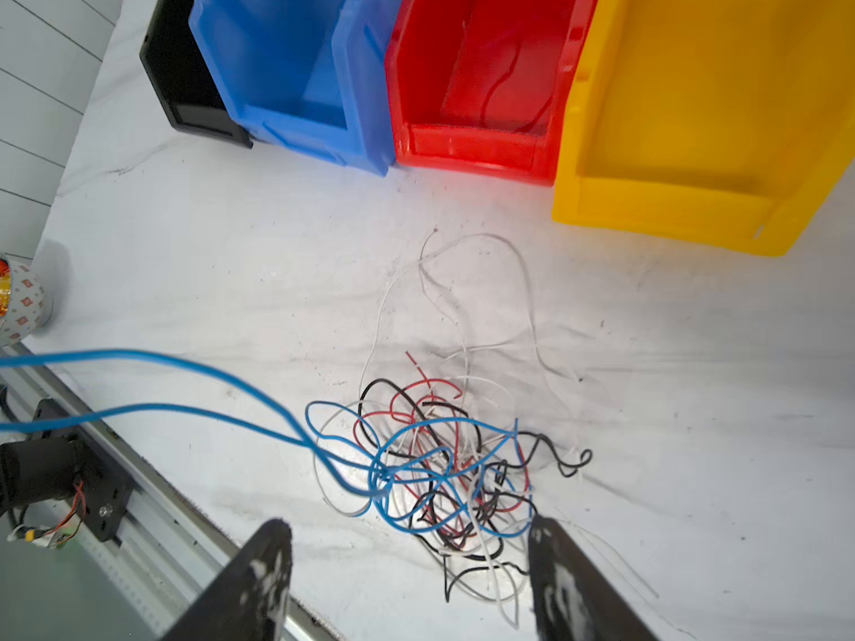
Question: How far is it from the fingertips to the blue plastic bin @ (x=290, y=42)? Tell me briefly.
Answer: About 39.9 centimeters from the blue plastic bin @ (x=290, y=42).

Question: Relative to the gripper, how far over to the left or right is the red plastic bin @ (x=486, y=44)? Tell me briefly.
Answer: Just about 6.0 centimeters to the right.

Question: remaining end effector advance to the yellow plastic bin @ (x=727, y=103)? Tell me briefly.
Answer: 21.1 centimeters along the approach axis.

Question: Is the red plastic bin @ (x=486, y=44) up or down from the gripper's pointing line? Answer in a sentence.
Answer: In the gripper's own frame, pointing straight at the red plastic bin @ (x=486, y=44) requires the gripper to move up.

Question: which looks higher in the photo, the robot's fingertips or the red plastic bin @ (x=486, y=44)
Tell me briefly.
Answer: In the photo, the red plastic bin @ (x=486, y=44) appears higher than the robot's fingertips.

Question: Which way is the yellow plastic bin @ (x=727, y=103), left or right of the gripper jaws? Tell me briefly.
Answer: My answer: right.

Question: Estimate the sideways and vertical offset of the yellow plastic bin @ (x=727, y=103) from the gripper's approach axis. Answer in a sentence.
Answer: To line the gripper up with the yellow plastic bin @ (x=727, y=103) in its own frame, it should move 19.9 centimeters to the right and 9.8 centimeters up.

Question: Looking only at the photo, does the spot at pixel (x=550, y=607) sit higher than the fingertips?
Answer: No.

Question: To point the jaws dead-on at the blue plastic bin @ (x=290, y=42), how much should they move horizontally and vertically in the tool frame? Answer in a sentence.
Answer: The sideways and vertical offset from the gripper's axis to the blue plastic bin @ (x=290, y=42) is 11.1 centimeters to the left and 14.8 centimeters up.

